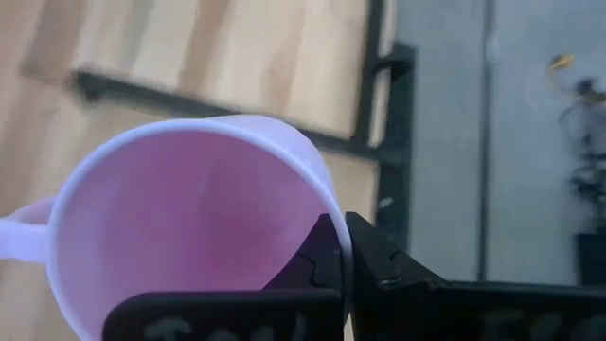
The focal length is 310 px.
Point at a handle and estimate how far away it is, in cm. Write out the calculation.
Location: (24, 237)
Opposite edges: (21, 259), (25, 223)
Size in the image = sqrt((25 - 21)^2 + (259 - 223)^2) = 36 px
Physical size ≈ 1.1 cm
Distance = focal length * physical size / size in the image = 310 * 1.1 / 36 = 9.5 cm
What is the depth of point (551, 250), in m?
2.014
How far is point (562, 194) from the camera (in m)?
2.144
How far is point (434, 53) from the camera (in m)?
1.798
